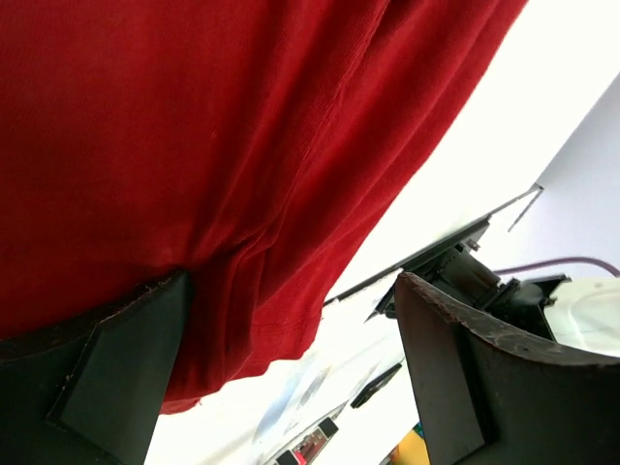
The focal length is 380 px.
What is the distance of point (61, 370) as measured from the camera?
0.243 ft

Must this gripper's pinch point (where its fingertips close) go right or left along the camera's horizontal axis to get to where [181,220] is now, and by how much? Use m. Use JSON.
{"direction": "left", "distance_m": 0.035}

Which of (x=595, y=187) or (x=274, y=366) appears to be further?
(x=595, y=187)

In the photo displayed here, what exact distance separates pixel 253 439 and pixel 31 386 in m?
0.434

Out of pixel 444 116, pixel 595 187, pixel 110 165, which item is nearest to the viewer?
pixel 110 165

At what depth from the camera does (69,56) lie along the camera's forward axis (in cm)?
7.7

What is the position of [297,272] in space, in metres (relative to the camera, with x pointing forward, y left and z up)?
(0.176, 0.002, -0.017)

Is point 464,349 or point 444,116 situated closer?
point 464,349

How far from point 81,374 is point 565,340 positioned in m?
0.382

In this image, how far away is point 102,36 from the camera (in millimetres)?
78

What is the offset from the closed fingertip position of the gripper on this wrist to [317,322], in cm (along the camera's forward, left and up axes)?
(9.2, -1.5, -3.8)

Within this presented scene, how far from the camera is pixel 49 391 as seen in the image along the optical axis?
7.1 cm

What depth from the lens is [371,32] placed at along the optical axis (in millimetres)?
119

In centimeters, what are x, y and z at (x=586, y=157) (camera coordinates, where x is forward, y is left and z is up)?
(55.0, -41.5, 11.5)

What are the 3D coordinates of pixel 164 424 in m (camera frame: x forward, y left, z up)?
(0.237, 0.087, -0.118)

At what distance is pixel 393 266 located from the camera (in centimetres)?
34.5

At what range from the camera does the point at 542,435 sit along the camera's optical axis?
6.0 cm

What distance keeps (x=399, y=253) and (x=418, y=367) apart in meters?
0.218

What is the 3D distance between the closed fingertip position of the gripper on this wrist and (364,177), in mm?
54

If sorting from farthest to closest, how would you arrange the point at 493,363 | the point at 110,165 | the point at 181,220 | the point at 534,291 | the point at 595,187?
1. the point at 595,187
2. the point at 534,291
3. the point at 181,220
4. the point at 110,165
5. the point at 493,363

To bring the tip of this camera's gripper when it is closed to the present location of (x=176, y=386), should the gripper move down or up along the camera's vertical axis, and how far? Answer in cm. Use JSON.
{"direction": "down", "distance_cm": 4.6}

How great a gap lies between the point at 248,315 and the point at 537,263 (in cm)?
64.5

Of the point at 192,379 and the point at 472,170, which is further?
the point at 472,170

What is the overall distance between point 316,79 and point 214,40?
37 millimetres

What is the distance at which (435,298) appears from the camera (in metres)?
0.109

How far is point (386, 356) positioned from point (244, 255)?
24.39 inches

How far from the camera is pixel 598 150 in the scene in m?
0.536
